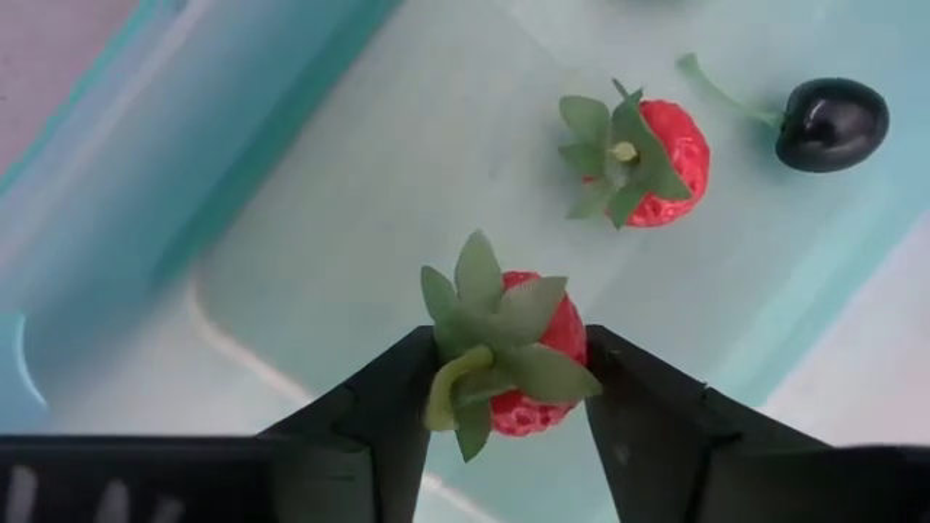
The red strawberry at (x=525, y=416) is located 2 cm from the end effector's fingertips.
